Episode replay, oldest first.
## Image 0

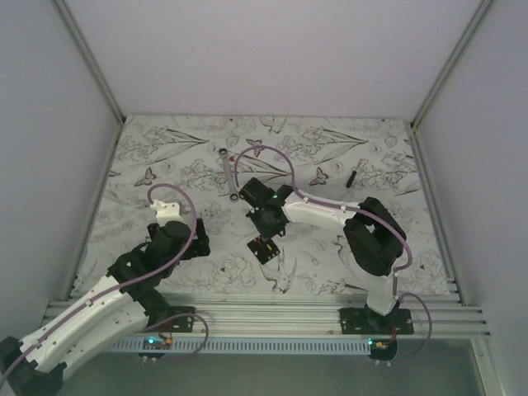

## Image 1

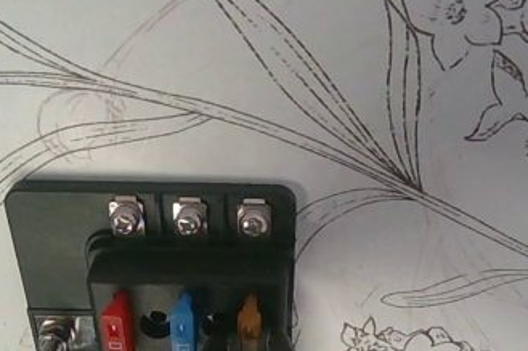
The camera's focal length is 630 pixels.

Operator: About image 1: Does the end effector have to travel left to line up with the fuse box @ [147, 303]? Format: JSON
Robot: {"estimate": true}
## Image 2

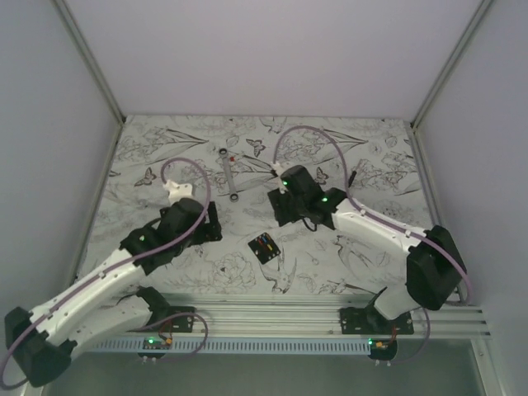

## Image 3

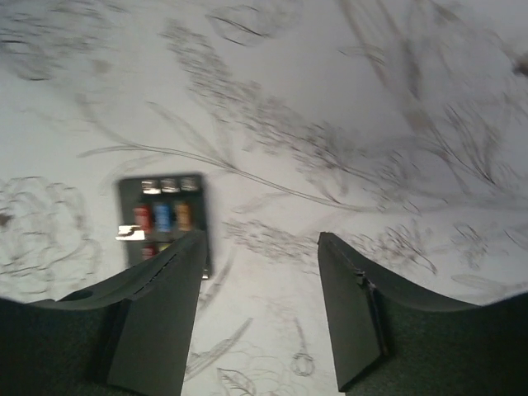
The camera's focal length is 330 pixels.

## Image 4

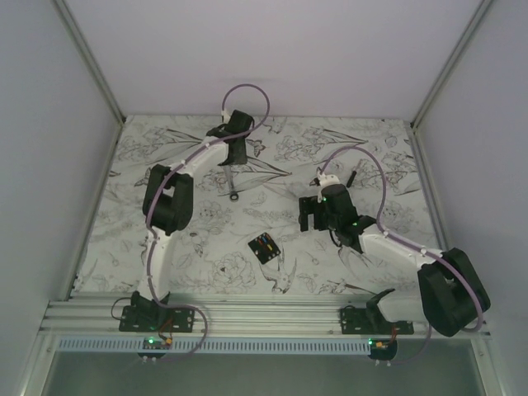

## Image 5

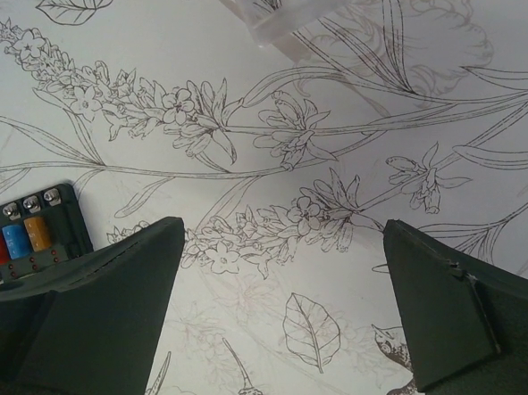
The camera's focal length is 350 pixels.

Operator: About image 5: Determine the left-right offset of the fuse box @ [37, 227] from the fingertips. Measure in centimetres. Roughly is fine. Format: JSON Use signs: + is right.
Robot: {"right_cm": -14}
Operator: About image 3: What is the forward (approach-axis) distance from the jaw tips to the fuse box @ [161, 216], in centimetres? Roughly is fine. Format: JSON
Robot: {"estimate_cm": 6}
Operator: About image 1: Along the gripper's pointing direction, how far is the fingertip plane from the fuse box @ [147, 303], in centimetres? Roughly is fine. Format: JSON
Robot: {"estimate_cm": 1}
